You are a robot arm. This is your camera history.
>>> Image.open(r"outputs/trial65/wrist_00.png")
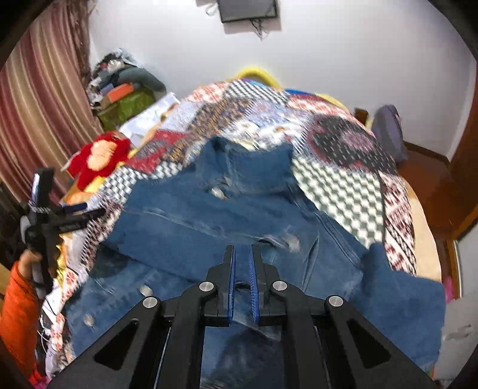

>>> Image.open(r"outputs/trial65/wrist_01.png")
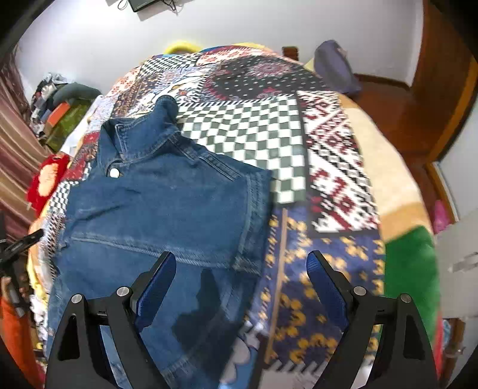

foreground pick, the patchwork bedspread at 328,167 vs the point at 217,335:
point at 217,335
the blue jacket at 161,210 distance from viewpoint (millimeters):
204
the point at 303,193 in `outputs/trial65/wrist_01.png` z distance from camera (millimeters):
183
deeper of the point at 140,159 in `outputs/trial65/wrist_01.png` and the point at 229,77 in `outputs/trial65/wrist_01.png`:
point at 229,77 in `outputs/trial65/wrist_01.png`
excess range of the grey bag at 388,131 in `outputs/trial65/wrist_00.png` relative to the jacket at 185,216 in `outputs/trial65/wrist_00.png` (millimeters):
668
